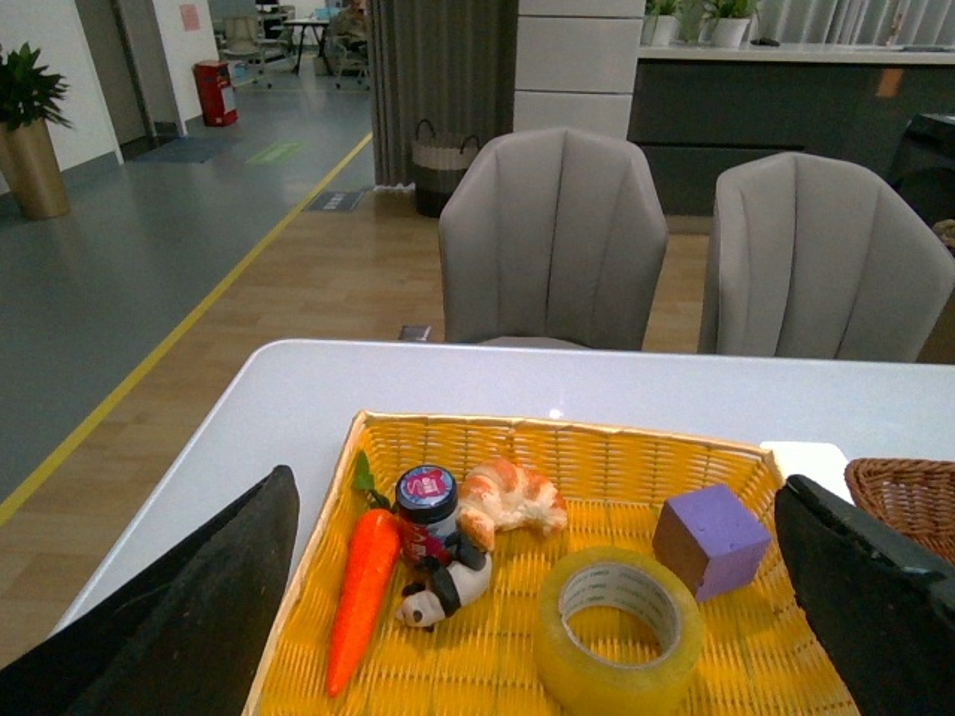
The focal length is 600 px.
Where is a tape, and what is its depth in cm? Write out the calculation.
Position in the image: (597, 679)
Opposite edges: (536, 632), (702, 632)
Apparent size = 702 - 536 = 166 px
True size ~ 10.6 cm
Depth = focal length * true size / apparent size = 600 * 10.6 / 166 = 38.3 cm
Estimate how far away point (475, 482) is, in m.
0.48
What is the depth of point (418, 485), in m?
0.44
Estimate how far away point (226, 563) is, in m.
0.08
